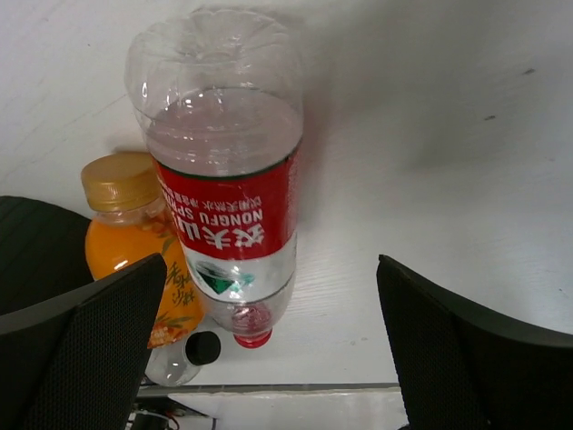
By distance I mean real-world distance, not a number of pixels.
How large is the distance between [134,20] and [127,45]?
0.013 meters

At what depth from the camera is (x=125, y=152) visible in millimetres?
207

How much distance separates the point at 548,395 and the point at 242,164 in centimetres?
10.0

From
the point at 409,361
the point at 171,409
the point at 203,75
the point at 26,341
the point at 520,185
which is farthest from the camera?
the point at 171,409

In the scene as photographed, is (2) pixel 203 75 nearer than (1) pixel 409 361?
No

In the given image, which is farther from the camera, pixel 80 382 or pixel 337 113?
pixel 337 113

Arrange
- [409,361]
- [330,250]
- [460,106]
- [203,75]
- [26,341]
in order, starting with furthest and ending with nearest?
[330,250]
[460,106]
[203,75]
[409,361]
[26,341]

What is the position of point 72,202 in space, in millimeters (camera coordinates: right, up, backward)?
(-154, 9, -253)

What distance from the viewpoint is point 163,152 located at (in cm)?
12.5

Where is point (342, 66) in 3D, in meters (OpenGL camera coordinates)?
(0.024, 0.063, -0.151)

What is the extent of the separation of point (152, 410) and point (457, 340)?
0.745m

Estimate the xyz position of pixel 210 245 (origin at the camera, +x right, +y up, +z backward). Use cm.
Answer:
(-3.3, -1.3, -15.5)

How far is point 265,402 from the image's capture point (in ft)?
1.715

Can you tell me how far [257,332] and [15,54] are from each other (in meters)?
0.198

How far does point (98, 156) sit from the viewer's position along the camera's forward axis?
215 mm

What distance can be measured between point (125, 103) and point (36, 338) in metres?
0.142

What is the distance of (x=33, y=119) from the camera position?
202 millimetres

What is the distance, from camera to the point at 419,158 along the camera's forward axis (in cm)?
17.7

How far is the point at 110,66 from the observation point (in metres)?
0.169

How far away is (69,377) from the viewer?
0.082 meters

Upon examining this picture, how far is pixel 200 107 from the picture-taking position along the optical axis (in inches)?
4.74

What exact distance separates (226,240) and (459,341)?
0.321 ft

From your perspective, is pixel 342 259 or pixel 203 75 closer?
pixel 203 75
